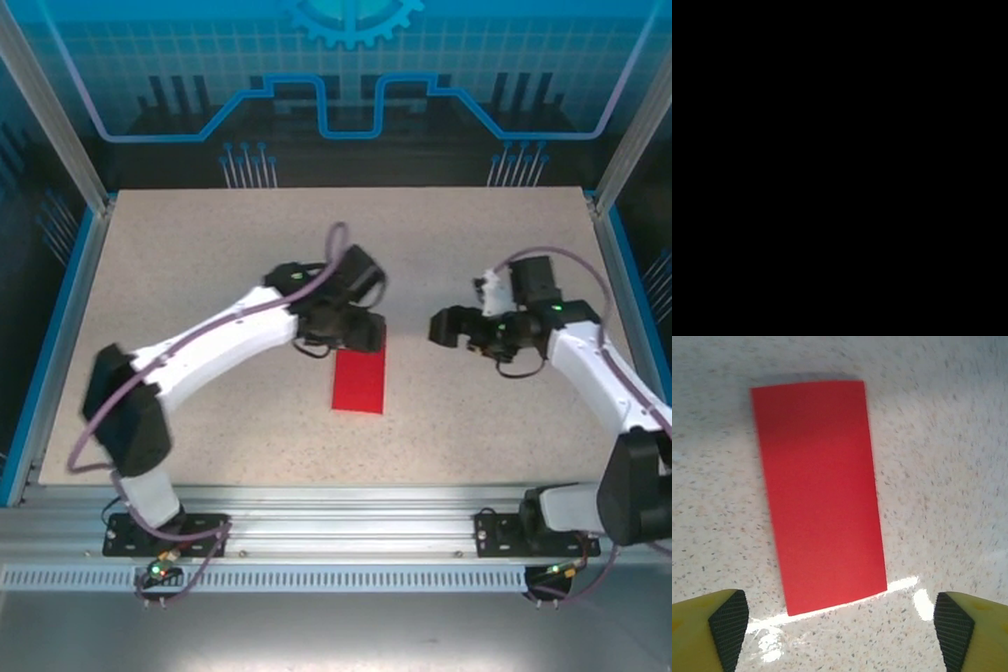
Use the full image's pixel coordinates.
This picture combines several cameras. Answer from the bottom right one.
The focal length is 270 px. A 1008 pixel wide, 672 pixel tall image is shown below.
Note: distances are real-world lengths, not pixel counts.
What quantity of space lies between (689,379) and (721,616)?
0.213m

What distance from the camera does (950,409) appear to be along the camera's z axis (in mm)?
257

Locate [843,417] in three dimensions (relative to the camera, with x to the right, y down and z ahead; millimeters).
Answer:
(3, -76, 239)

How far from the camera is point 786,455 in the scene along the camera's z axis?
233 mm

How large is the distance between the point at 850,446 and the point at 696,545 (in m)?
0.158

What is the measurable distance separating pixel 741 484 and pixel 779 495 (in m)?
0.034

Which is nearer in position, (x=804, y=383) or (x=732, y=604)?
(x=732, y=604)

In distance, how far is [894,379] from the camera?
245mm

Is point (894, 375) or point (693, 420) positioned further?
point (894, 375)

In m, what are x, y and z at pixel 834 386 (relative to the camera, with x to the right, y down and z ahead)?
(-0.005, -0.101, 0.234)

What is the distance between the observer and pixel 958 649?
0.076 m

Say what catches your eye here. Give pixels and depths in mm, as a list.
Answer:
- paper [819,493]: 241 mm

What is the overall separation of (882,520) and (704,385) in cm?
19.1

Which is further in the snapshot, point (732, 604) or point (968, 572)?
point (968, 572)

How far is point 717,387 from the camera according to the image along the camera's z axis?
22.1 cm

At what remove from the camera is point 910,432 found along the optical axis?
252mm

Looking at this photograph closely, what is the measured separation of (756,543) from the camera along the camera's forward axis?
23.7 cm

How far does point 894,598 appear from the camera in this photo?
0.264 m
